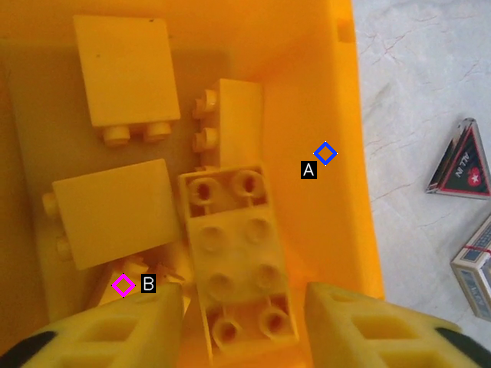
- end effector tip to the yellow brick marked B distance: 4.7 cm
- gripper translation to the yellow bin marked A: right by 2.7 cm, up by 3.8 cm, forward by 2.7 cm
